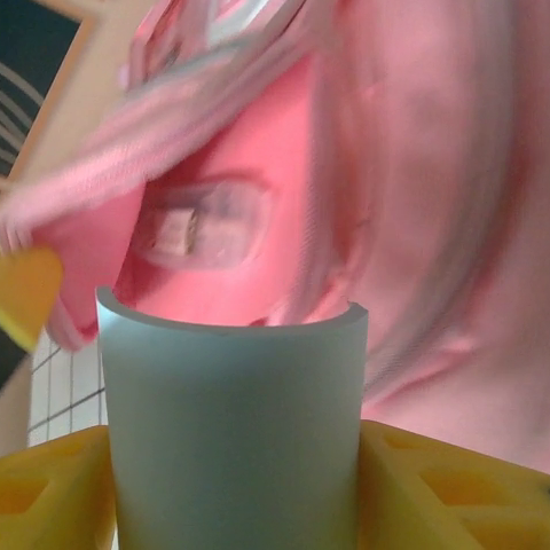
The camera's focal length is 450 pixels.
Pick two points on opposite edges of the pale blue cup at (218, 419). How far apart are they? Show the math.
True size: about 4.3 cm
Endpoints: (108, 419), (359, 419)
Size in the image = 359 - 108 = 251 px
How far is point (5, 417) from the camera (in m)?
0.808
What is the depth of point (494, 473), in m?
0.067
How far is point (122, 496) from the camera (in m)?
0.080
